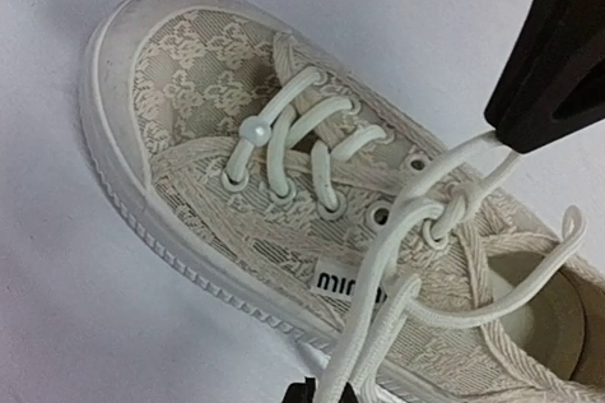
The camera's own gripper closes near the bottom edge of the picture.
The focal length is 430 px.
the shoe located at column 277, row 183 lateral offset from jaws: Left by 0.6 inches.
axial distance tip to the shoe located at column 277, row 183: 2.1 inches.
